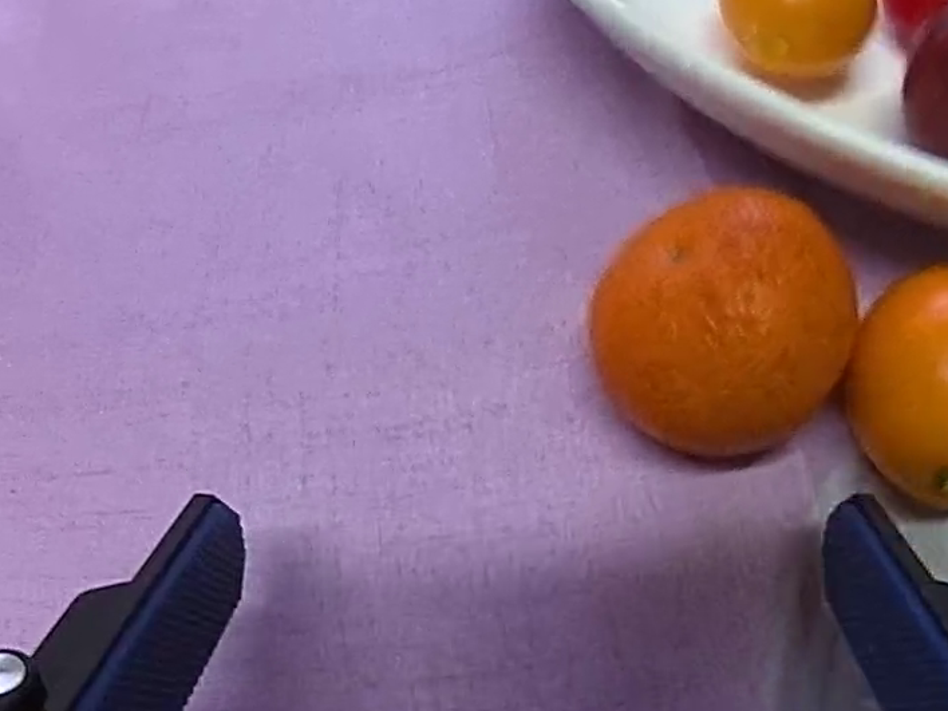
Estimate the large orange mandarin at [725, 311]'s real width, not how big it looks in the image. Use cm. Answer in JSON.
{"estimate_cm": 4.3}
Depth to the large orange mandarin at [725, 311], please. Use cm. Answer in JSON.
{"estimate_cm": 11.8}
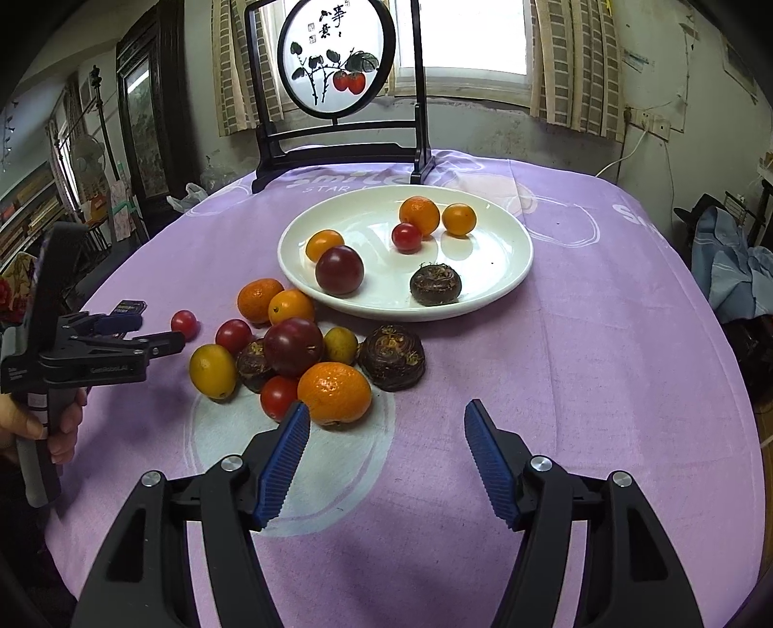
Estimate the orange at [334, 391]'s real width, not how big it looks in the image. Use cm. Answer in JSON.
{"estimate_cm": 4.3}
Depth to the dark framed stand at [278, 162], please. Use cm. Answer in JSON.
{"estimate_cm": 55.6}
